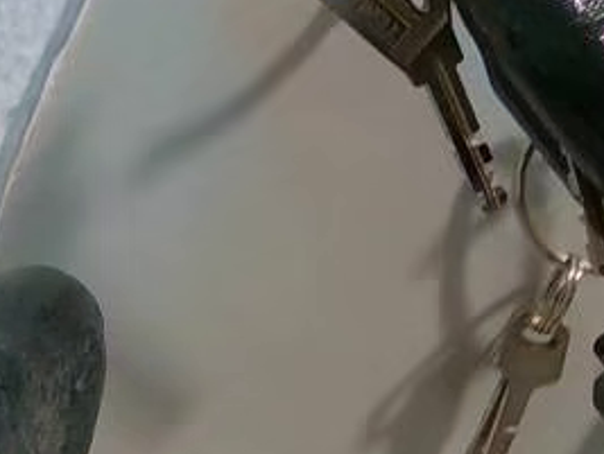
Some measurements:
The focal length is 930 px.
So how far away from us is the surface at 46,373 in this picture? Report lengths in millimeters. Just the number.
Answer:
79
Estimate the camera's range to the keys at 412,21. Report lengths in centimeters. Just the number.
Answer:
15.6
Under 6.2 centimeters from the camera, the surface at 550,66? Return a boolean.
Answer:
False
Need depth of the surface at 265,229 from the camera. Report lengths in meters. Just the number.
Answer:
0.179
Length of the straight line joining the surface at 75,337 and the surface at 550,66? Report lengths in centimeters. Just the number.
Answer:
6.3
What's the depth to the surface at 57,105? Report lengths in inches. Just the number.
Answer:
6.3
